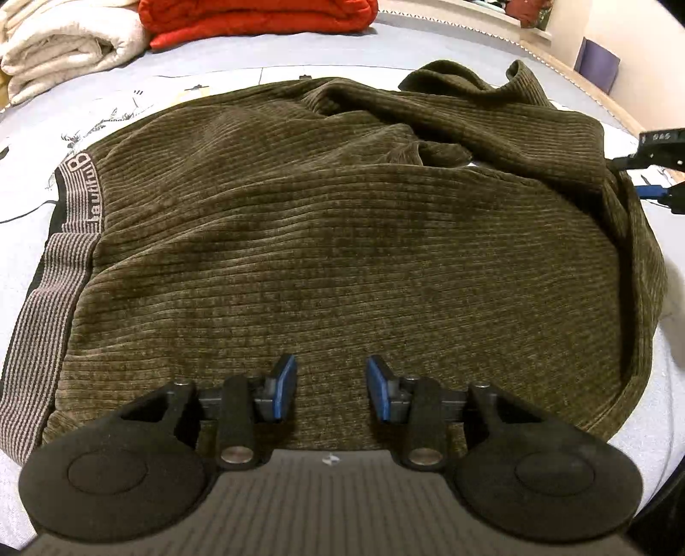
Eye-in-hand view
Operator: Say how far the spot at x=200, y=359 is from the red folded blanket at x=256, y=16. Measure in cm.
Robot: 79.5 cm.
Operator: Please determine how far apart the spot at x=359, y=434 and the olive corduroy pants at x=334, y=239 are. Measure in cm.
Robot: 11.5 cm.
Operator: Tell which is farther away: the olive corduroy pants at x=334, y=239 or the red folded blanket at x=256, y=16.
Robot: The red folded blanket.
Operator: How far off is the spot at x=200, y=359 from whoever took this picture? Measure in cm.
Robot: 15.6 cm.
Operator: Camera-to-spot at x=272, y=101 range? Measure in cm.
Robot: 30.9 cm.
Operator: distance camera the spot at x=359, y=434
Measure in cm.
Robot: 14.4 cm.
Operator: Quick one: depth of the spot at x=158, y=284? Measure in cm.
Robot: 17.1 cm.
